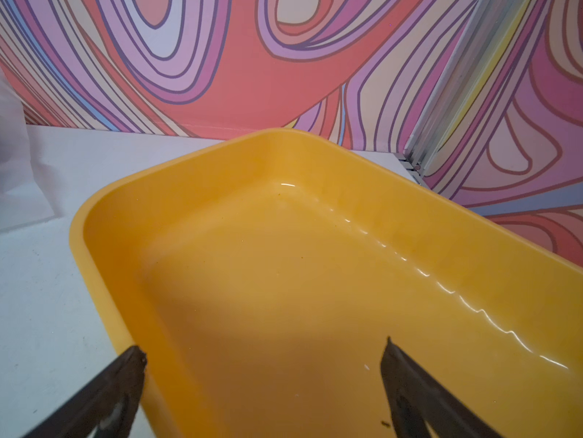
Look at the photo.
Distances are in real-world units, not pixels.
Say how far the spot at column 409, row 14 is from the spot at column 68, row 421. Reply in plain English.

The distance is about 49.6 cm.

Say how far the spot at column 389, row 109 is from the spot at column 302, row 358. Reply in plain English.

The distance is about 41.4 cm.

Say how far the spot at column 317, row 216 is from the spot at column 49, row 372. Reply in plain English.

The distance is about 25.1 cm.

